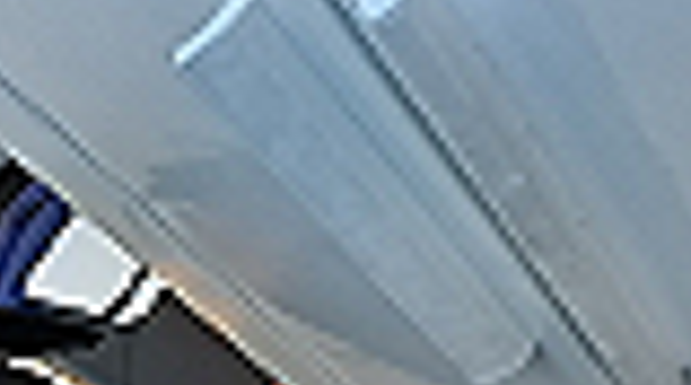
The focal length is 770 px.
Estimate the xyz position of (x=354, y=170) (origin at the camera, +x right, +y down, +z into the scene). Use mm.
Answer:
(3, -7, 272)

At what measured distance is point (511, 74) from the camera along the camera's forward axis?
0.21m

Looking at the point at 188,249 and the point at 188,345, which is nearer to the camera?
the point at 188,249

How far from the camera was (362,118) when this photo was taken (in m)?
0.26

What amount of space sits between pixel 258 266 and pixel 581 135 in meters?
0.29

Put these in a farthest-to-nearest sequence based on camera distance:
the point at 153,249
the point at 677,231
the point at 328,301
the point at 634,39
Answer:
the point at 153,249, the point at 328,301, the point at 677,231, the point at 634,39

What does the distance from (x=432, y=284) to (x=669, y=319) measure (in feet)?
0.28

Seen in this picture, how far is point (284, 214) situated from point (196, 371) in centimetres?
126.2

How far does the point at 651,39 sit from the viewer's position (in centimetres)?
17.9

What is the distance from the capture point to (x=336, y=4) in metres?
0.23

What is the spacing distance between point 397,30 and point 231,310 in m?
0.42

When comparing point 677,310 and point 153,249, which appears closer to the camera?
point 677,310

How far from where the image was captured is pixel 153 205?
0.48 metres

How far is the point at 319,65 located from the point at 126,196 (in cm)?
27.4

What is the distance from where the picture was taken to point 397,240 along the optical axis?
0.942 feet

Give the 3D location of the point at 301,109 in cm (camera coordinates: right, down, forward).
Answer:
(-1.5, -2.7, 25.8)

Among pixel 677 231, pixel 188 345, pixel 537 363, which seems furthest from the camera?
pixel 188 345

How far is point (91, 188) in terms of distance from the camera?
0.51 metres

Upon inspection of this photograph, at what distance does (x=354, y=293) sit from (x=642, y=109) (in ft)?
0.79

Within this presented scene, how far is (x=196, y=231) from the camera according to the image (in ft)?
1.57

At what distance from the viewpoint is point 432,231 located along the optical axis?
292 mm

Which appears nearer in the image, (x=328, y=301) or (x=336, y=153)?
(x=336, y=153)

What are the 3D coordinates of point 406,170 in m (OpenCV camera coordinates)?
(0.022, -0.007, 0.275)
